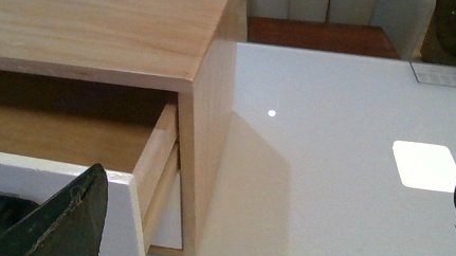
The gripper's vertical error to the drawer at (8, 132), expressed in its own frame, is 140 millimetres down.
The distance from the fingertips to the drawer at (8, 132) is 328 millimetres.
